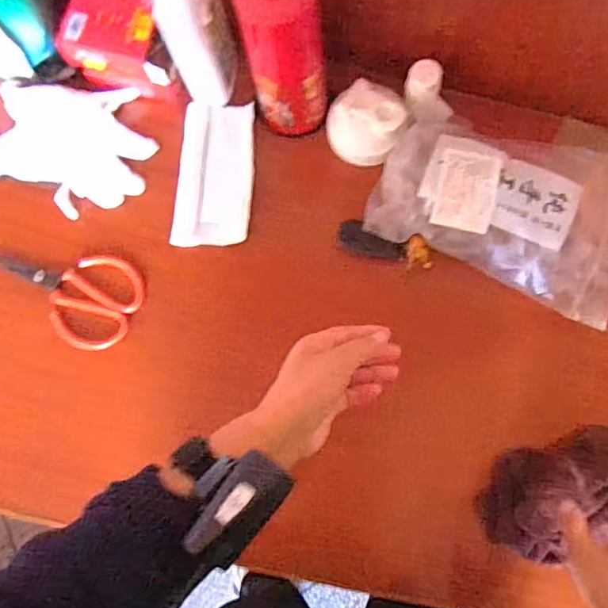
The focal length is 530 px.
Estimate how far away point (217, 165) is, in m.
0.599
